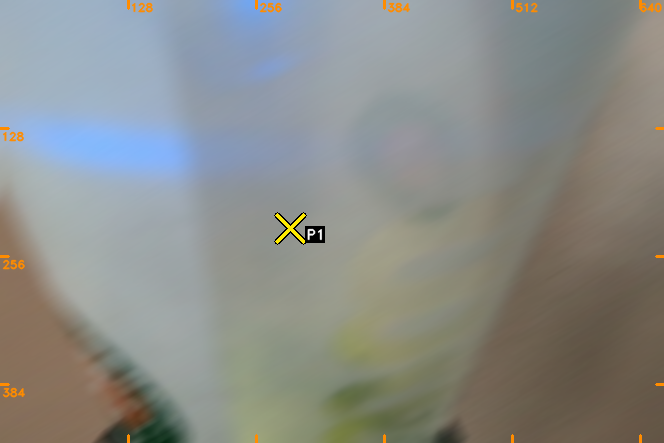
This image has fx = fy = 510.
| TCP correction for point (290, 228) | Right 0.7 cm and up 7.3 cm. |
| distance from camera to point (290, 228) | 6.4 cm. |
